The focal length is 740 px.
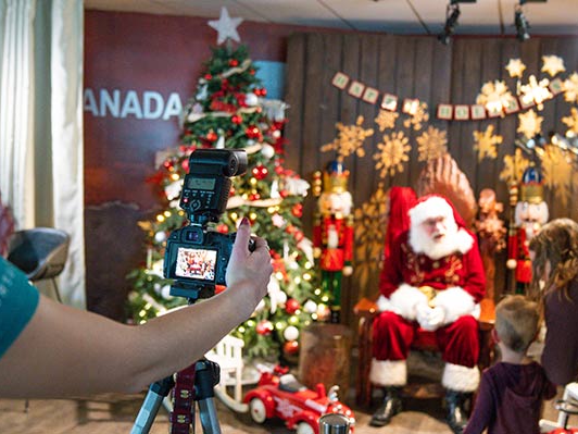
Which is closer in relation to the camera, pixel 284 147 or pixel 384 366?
pixel 384 366

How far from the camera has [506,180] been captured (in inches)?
209

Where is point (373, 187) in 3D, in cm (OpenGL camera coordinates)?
(61, 21, -539)

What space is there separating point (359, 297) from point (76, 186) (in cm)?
216

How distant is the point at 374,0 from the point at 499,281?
7.15 ft

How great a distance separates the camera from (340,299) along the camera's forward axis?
17.7 feet

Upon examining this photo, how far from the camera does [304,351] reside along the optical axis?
4.15 metres

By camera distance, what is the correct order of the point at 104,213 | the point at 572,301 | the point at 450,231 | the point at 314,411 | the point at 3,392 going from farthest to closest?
the point at 104,213
the point at 450,231
the point at 314,411
the point at 572,301
the point at 3,392

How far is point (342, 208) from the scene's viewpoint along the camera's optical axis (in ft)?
16.4

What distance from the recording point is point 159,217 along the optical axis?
449 centimetres

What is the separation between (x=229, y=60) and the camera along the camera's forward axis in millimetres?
4564

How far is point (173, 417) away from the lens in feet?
6.46

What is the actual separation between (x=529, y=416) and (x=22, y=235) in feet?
10.2

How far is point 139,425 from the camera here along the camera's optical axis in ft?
6.46

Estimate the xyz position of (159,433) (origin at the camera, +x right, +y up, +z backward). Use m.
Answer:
(-0.67, -1.11, -3.79)

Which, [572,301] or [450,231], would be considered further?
[450,231]

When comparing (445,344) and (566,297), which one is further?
(445,344)

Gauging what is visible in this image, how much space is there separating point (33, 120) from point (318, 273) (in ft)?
7.15

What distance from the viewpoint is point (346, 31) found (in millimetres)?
5590

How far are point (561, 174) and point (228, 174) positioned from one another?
4016mm

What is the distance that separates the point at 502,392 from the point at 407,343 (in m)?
1.52

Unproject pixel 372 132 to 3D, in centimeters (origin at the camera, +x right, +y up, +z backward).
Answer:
(60, 61, -535)

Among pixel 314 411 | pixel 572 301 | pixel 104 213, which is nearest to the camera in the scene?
pixel 572 301
